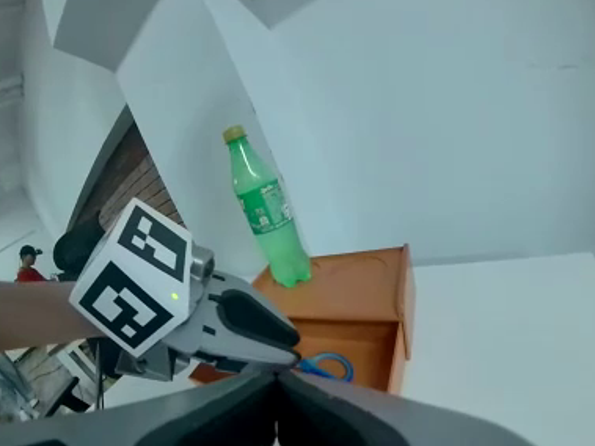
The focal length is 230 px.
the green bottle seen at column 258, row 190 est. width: 57 mm.
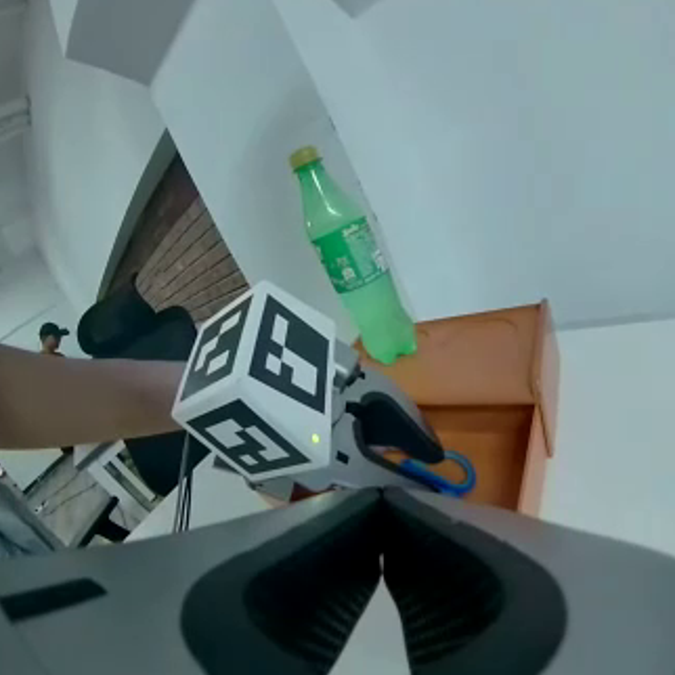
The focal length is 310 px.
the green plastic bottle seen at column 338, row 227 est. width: 56 mm.
